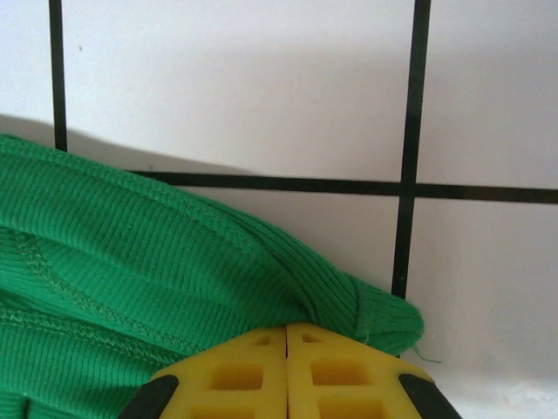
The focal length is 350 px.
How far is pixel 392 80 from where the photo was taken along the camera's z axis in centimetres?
8.8

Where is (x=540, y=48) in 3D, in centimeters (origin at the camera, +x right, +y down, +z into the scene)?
(6.4, -4.0, 8.3)

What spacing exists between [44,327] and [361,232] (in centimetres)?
9.7

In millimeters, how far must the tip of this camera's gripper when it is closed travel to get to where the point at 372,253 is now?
33

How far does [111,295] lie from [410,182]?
0.286ft

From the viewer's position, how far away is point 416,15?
3.36 inches

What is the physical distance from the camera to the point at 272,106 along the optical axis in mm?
92

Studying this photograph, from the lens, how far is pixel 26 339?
0.333 ft

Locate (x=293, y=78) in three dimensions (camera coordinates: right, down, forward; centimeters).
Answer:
(0.4, -3.5, 9.1)

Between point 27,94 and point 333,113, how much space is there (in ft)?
0.294

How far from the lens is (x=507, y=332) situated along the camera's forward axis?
92mm

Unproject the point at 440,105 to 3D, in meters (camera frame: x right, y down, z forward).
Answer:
(0.041, -0.028, 0.087)

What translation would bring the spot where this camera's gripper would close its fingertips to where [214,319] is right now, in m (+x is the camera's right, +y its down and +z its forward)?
(-0.019, -0.006, 0.000)

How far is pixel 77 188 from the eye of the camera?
0.091 meters

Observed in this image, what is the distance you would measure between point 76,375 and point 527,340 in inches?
5.04

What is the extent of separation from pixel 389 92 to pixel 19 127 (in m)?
0.107

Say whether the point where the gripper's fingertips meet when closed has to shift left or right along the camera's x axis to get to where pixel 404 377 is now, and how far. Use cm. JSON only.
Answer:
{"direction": "right", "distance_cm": 2.1}

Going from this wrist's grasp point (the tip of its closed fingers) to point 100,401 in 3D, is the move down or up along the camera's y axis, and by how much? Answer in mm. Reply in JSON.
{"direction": "down", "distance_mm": 22}

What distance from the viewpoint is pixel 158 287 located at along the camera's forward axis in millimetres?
94

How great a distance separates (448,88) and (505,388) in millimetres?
82

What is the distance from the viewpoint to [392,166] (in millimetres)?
91

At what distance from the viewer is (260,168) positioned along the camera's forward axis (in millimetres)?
95
